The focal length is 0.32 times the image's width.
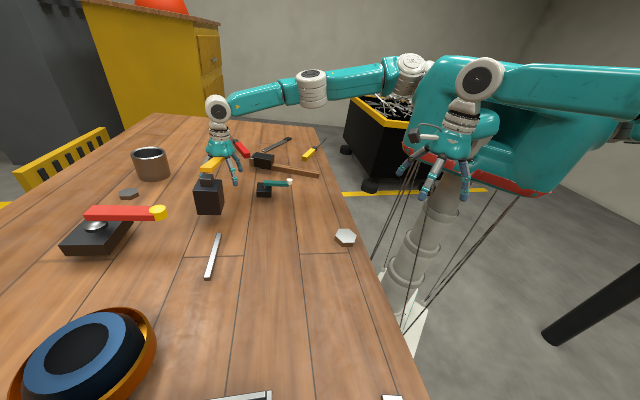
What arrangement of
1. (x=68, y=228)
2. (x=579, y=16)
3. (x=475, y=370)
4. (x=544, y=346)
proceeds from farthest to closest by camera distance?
(x=579, y=16) → (x=544, y=346) → (x=475, y=370) → (x=68, y=228)

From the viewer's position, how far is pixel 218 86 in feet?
8.098

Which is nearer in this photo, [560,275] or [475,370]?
[475,370]

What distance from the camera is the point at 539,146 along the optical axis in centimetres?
56.2

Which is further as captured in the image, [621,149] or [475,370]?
[621,149]

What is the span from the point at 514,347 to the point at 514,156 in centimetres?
144.0

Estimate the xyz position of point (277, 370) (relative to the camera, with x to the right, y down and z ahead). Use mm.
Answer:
(-72, 290, 382)

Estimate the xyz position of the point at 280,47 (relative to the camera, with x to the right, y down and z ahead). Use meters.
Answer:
(-0.663, -2.559, 3.771)

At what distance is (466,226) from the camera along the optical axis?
2374mm

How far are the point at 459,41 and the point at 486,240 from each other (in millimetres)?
3965

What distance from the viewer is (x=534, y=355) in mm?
1356

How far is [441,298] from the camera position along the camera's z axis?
159.3 centimetres

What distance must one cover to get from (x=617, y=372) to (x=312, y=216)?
2142mm

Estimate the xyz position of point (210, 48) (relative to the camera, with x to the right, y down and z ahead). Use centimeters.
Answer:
(-103.4, -143.1, 212.2)

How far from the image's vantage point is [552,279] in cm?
191.1

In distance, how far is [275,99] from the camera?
68.0 cm

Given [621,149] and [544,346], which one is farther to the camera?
[621,149]

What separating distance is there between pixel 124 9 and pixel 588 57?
5.965m

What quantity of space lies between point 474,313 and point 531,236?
1530mm

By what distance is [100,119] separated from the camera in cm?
231.2

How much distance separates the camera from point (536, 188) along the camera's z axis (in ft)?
1.932

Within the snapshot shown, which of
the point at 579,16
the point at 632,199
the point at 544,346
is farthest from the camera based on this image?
the point at 579,16

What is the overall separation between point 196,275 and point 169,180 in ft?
1.454
